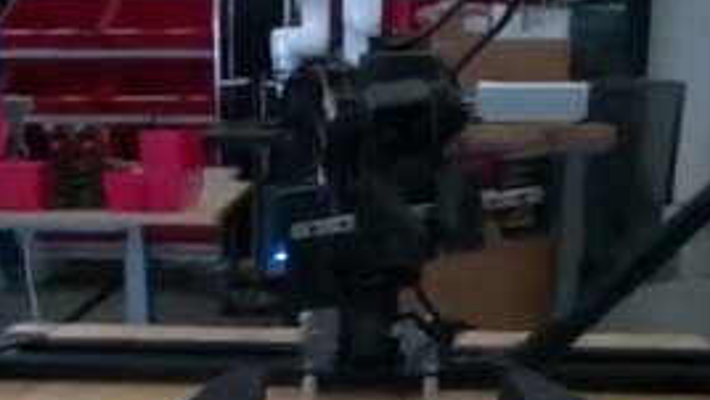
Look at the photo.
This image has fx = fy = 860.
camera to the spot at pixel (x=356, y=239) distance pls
about 0.59 m
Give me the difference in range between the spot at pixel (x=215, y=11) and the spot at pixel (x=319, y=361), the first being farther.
about 3.44 m
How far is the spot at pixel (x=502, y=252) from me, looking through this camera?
about 2.41 m
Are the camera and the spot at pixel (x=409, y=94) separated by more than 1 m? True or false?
false
